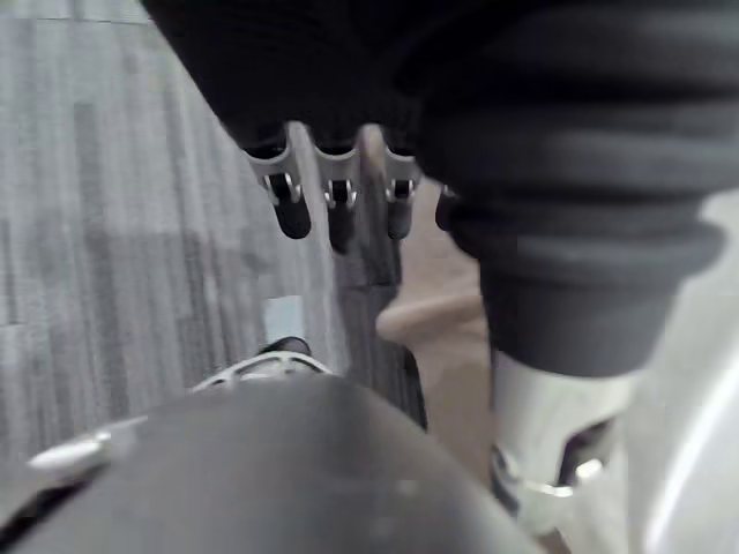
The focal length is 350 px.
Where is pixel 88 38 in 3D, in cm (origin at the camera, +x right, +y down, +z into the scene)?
(-46.4, -39.6, 55.0)

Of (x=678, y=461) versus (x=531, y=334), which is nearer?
(x=531, y=334)

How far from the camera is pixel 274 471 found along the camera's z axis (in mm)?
100

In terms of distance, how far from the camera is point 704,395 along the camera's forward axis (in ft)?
0.512

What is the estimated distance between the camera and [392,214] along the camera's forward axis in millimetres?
175

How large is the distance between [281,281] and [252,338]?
4.01 inches

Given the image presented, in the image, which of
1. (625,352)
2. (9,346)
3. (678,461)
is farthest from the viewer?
(9,346)

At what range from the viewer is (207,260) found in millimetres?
549

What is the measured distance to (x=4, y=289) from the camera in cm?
47.8

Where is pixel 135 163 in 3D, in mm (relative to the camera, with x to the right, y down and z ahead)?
(-378, -192, 543)

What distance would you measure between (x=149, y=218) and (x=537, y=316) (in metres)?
0.617

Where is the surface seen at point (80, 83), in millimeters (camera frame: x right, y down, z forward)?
(-464, -316, 539)

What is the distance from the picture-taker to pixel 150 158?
1.800 feet

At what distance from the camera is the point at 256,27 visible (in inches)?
2.38

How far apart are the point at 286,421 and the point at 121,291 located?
52.8 cm

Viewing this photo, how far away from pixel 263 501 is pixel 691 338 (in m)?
0.188

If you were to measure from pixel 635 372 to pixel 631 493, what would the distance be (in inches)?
6.45

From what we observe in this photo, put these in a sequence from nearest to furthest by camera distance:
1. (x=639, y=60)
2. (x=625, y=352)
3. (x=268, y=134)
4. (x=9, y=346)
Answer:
(x=639, y=60)
(x=625, y=352)
(x=268, y=134)
(x=9, y=346)

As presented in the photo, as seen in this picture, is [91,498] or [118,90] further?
[118,90]

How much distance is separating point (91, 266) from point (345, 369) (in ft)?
1.335

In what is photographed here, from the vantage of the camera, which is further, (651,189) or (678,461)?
(678,461)

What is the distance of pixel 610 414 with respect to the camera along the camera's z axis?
72 millimetres

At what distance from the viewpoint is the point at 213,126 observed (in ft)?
1.896
